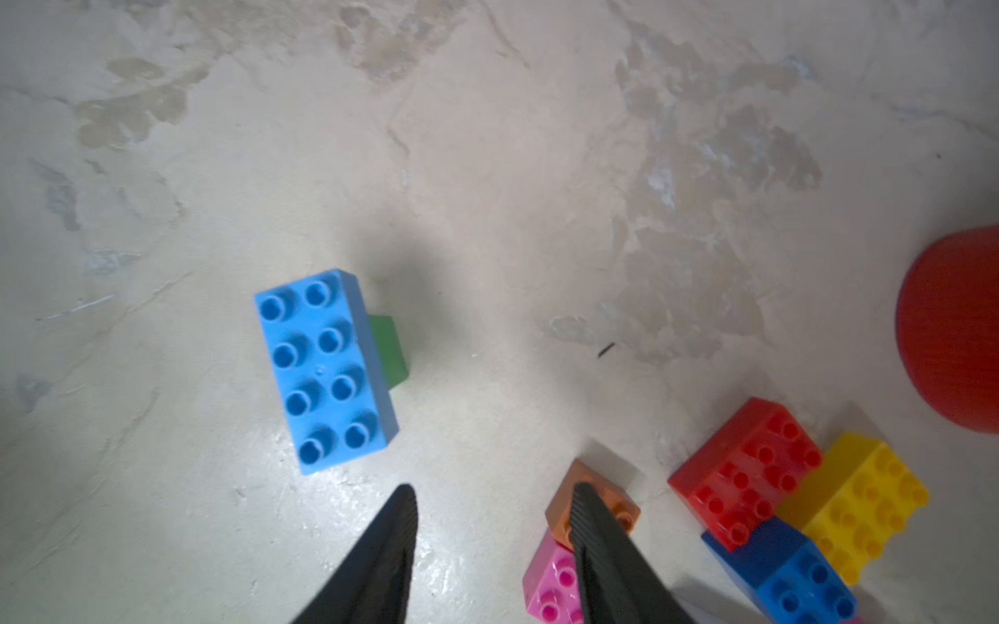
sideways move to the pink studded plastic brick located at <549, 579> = Right: 2.5 centimeters
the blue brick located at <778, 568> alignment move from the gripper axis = Right: 12.1 centimeters and down: 7.2 centimeters
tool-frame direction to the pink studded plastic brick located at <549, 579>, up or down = Down
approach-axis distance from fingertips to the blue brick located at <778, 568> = 2.6 centimeters
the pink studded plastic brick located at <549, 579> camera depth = 16.5 centimeters
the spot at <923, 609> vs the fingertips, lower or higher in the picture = Lower
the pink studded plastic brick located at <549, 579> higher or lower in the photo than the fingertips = Lower
